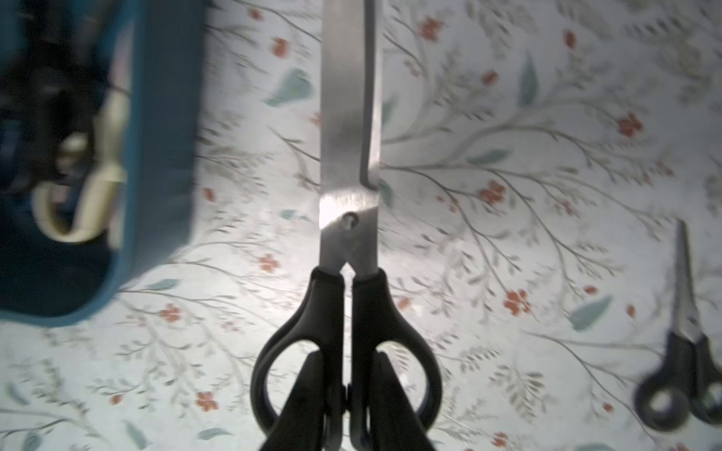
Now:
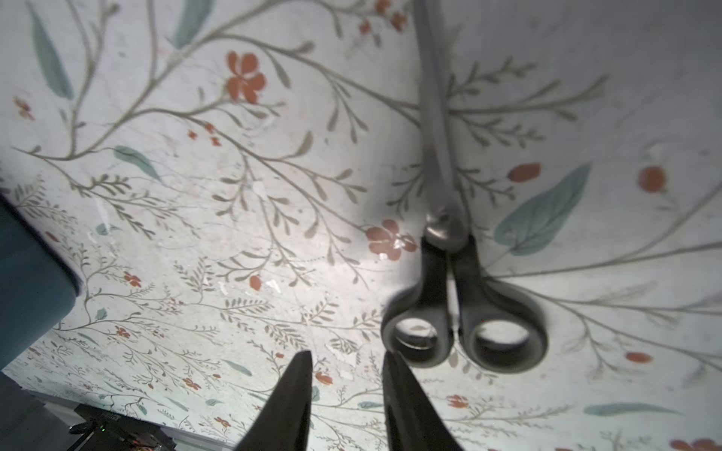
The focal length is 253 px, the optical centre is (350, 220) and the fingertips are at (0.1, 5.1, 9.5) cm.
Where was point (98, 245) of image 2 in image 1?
[265, 222]
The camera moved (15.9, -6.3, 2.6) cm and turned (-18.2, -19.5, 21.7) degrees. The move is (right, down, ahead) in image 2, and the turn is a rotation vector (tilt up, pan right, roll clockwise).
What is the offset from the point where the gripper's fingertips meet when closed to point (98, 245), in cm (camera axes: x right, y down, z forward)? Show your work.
Same point in image 1: (265, 222)
Lens distortion: small
Corrected for the turn = (265, 222) rotated by (18.2, 19.5, -21.7) degrees = (343, 158)
Disparity in x = 343 - 98 = 245 px
Pixels from centre = 343 - 350 = -7 px
Depth = (focal length · move right - pixels from centre · move ahead) / disparity = (253 · 15.9 - (-7) · 2.6) / 245 = (4022.7 - (-18.2)) / 245 = 4040.9 / 245 = 16.5 cm
Right of the camera = (x - centre x) · depth / focal length = (98 - 350) · 16.5 / 253 = -16.4 cm
Down from the camera = (y - centre y) · depth / focal length = (245 - 220) · 16.5 / 253 = 1.6 cm
From the fingertips = (right, down, depth) - fingertips = (-16.4, 1.6, 16.5) - (0.1, 5.1, 9.5) = (-16.5, -3.5, 7.0) cm
If I closed now, would that point be between the fingertips? no
